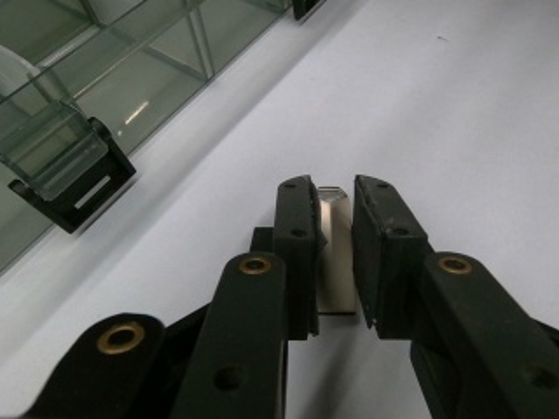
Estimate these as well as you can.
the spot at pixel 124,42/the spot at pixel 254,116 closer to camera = the spot at pixel 124,42
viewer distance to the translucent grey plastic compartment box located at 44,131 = 95 millimeters
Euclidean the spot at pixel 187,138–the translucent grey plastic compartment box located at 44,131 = 48 millimeters
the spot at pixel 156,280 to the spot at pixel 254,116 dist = 66 millimeters
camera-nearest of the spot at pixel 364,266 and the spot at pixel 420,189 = the spot at pixel 364,266
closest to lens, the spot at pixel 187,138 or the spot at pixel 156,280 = the spot at pixel 156,280
